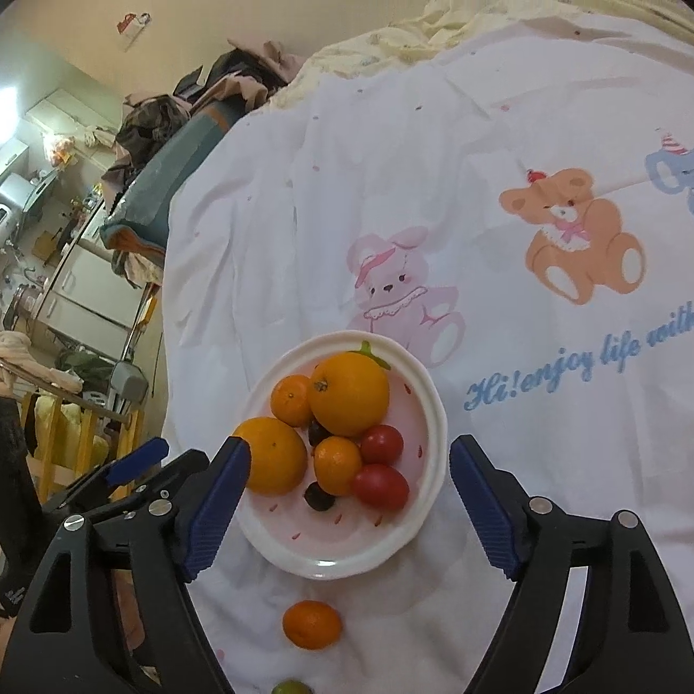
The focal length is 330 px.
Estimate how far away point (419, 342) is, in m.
0.25
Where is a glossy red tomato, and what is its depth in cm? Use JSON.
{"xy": [382, 444], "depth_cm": 21.2}
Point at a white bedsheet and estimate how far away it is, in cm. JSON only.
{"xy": [230, 283], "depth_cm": 41.1}
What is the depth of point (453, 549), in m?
0.17
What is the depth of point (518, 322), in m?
0.20
